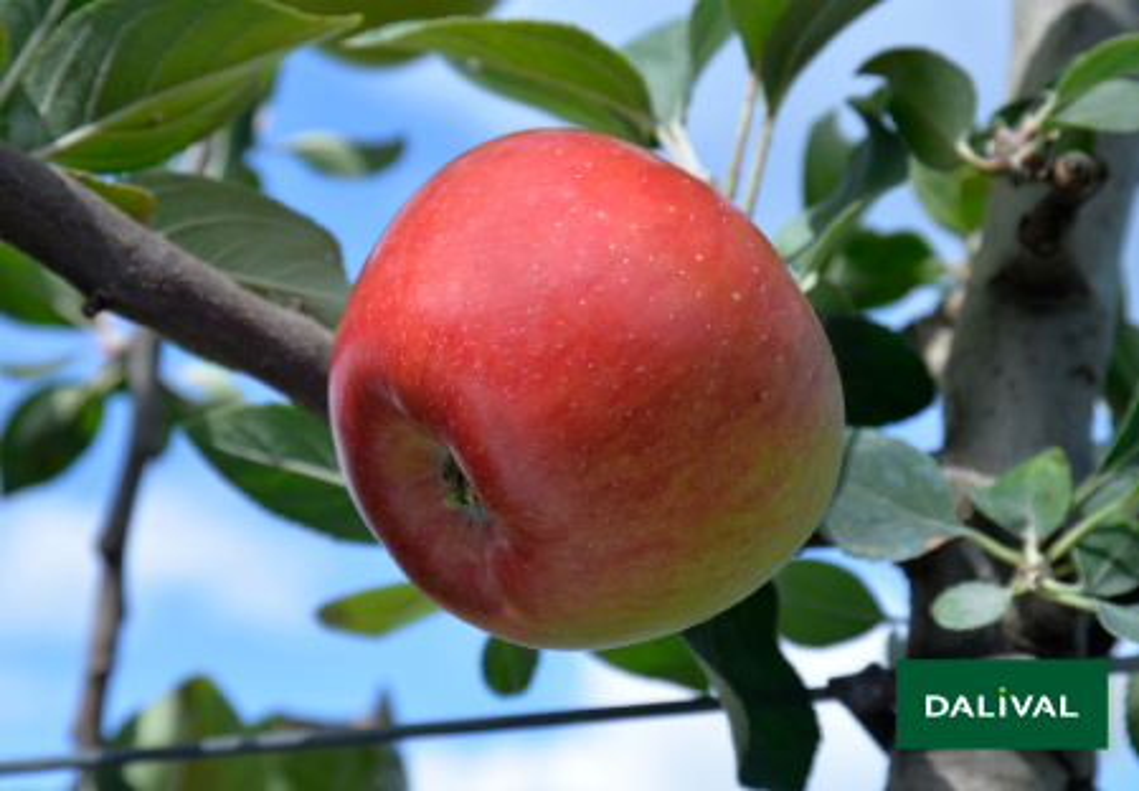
Input: I want to know how far the green leaf at (536, 69) is from the camera. Give it in m.
Output: 0.284 meters.
Input: closer one? the leaf stem at (741, 135) / the apple at (584, 394)
Output: The apple.
Input: Can you tell if the spot at pixel (495, 39) is more than 0.16 meters away from the camera? Reply YES or NO.
Output: YES.
Input: What's the depth of the spot at pixel (810, 460) in this frame, in m?
Output: 0.221 meters.
Input: Find the depth of the spot at pixel (1013, 642). Give it in m.
Output: 0.271 meters.
Input: Quick check: how far is the leaf stem at (741, 135) from the apple at (584, 394), in m?
Output: 0.098 meters.
Input: Need depth of the spot at pixel (475, 318) from the camera. Give it in m.
Output: 0.211 meters.
Input: I need the actual distance from the spot at pixel (475, 318) to the green leaf at (536, 69), not the on-screen one. Give it in m.
Output: 0.088 meters.
